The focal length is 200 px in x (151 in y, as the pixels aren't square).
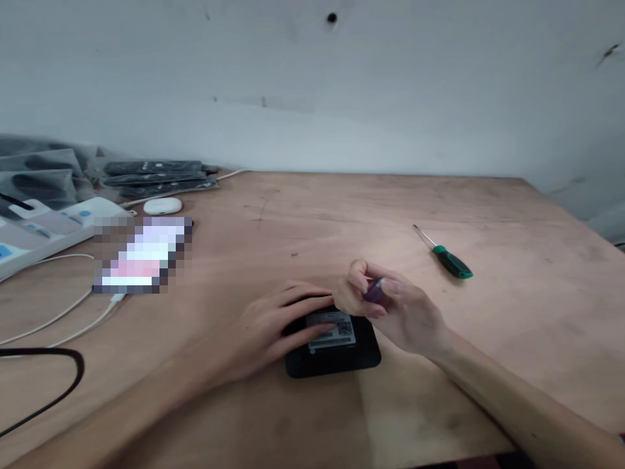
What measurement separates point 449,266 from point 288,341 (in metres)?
0.29

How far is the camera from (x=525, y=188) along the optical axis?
522 millimetres

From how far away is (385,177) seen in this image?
0.52 meters

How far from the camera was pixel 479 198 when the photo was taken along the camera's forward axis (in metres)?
0.48

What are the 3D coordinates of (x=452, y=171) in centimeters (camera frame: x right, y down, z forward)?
(38.1, -22.8, 53.3)

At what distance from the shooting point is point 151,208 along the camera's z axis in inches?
15.66

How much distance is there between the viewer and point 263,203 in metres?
0.43

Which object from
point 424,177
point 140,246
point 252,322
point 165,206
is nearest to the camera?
point 252,322

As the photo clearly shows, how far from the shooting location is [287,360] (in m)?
0.23

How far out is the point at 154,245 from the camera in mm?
351

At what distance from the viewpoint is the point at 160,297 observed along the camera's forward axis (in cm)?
29.6

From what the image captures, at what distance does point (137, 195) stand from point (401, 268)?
51.9cm

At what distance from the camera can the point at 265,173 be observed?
506 millimetres

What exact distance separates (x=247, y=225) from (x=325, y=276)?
0.635 feet

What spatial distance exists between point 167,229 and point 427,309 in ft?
1.33

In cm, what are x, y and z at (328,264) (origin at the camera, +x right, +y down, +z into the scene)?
(2.8, 6.5, 33.8)

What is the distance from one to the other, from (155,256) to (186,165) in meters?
0.26

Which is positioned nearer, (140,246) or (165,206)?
(140,246)

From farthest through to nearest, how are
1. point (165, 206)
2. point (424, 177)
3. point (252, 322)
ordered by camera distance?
1. point (424, 177)
2. point (165, 206)
3. point (252, 322)

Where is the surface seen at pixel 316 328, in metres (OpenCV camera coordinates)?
(0.006, 0.142, 0.233)

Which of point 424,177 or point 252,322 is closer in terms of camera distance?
point 252,322

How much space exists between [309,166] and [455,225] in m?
0.37

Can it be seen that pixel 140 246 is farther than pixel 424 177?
No
